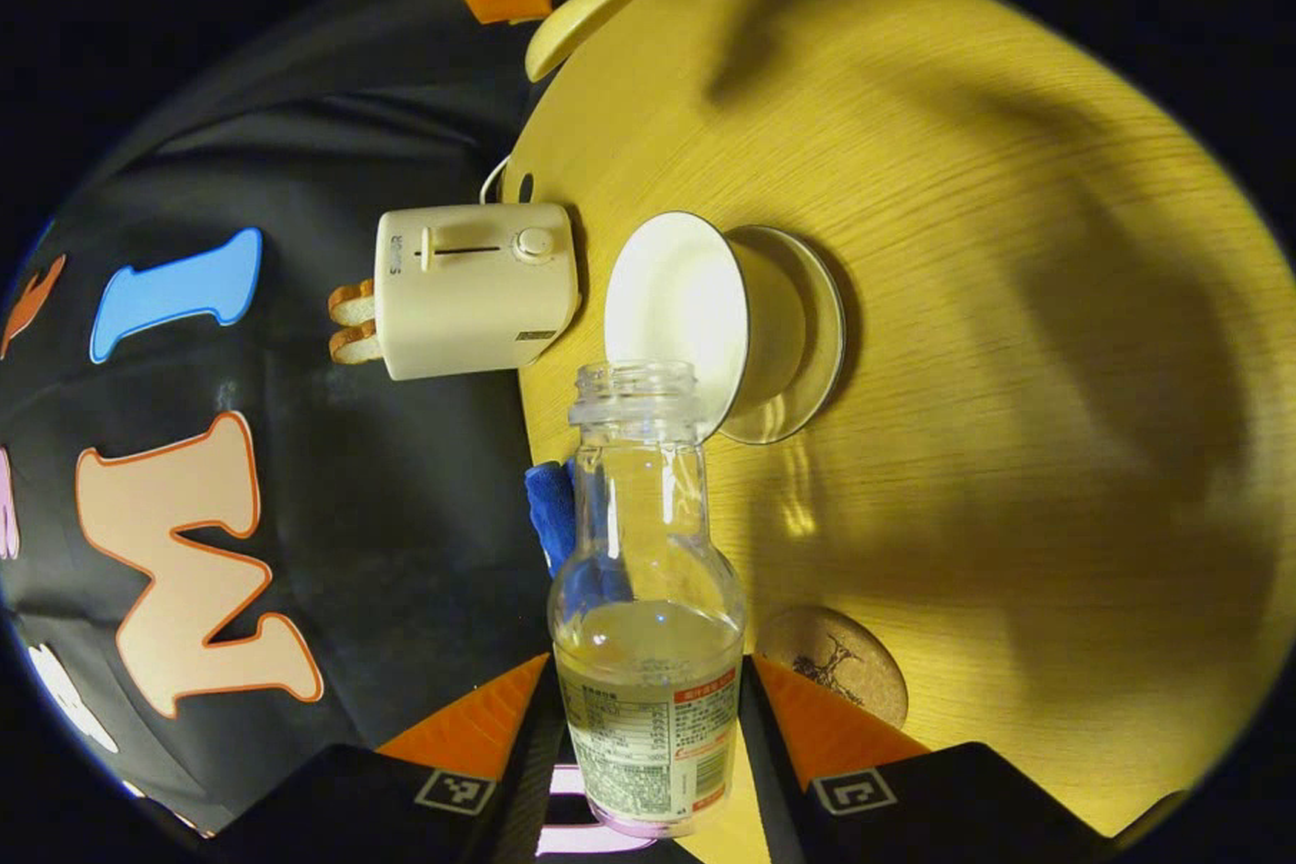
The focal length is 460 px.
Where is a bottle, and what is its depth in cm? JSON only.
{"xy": [645, 605], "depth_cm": 10.8}
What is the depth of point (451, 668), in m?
0.45
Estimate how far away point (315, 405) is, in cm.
40.3
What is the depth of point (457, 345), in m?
0.32
